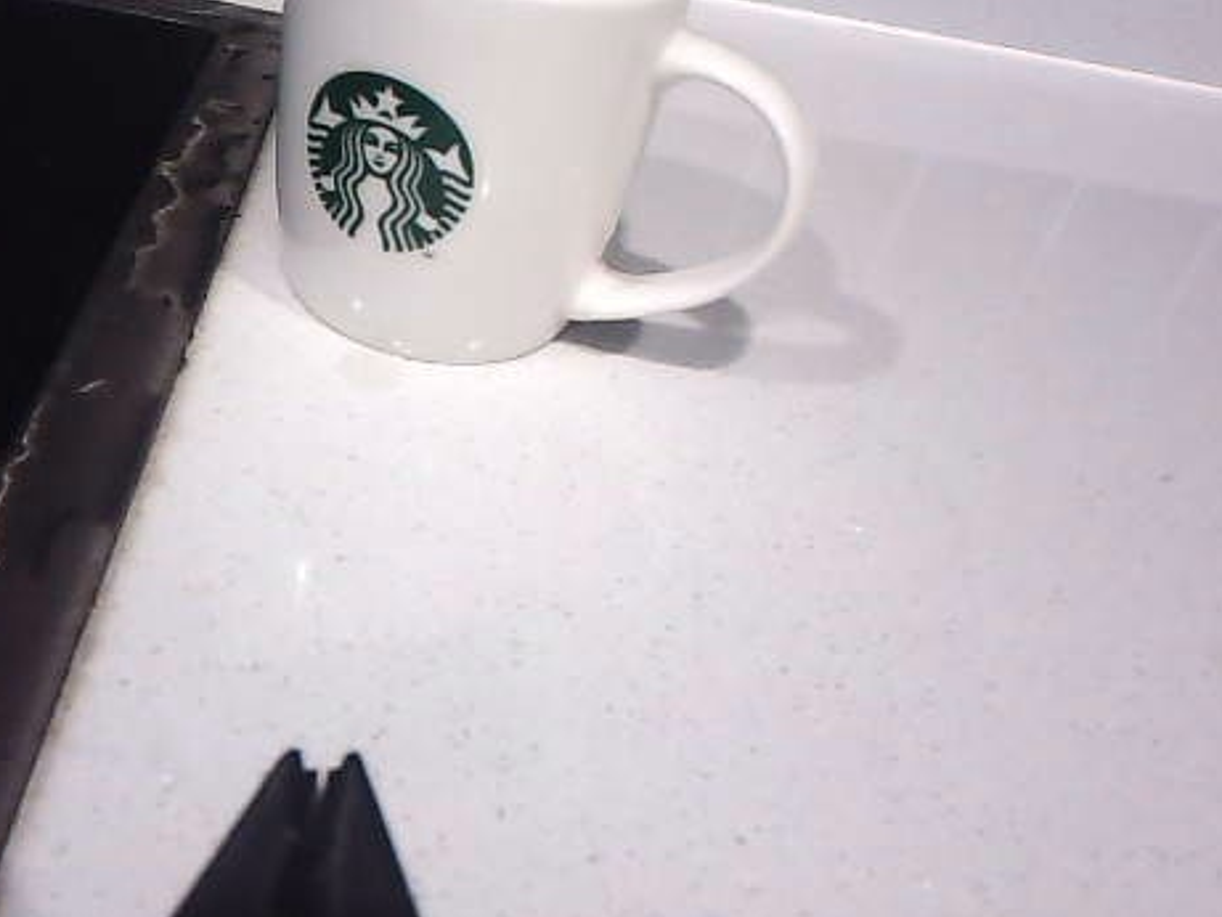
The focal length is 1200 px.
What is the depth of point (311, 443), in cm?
24.8
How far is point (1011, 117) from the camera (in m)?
0.470
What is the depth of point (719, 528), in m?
0.248
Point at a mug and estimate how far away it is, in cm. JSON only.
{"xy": [489, 38], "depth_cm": 22.7}
